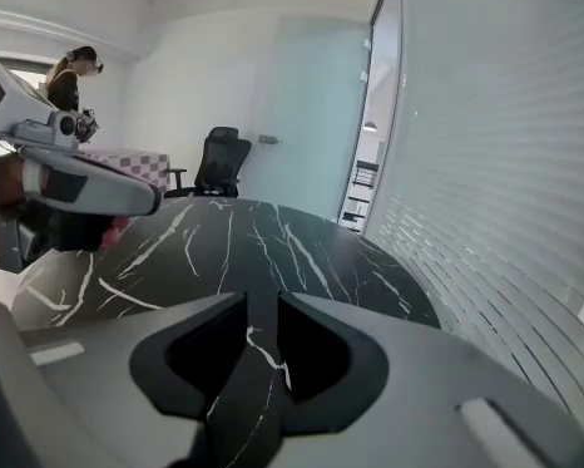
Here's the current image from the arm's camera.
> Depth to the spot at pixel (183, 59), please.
1.43m
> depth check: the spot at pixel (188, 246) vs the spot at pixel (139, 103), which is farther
the spot at pixel (139, 103)
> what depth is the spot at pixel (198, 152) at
1.86m
